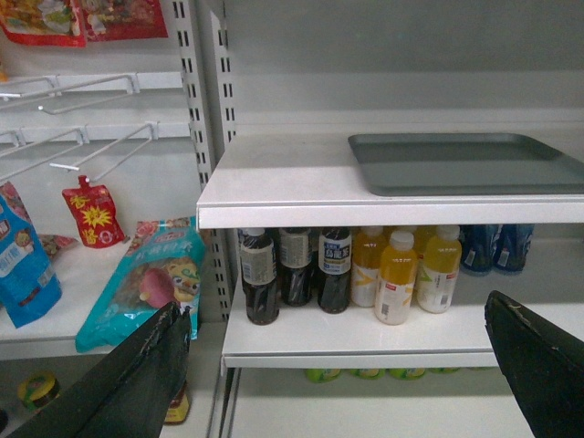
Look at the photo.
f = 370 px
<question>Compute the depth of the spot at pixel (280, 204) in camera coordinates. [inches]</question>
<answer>That's 19.7 inches.</answer>
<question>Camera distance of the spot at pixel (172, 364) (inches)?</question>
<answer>3.7 inches from the camera.</answer>
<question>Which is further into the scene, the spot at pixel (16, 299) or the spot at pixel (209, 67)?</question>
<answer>The spot at pixel (209, 67), by depth.</answer>
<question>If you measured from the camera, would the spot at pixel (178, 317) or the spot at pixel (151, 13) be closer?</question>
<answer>The spot at pixel (178, 317), it seems.</answer>
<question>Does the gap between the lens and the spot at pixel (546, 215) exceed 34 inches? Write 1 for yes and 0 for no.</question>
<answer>0</answer>
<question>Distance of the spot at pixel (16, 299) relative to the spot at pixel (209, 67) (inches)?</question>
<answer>Best guess: 21.8 inches.</answer>
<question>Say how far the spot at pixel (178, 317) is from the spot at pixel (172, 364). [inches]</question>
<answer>About 0.5 inches.</answer>
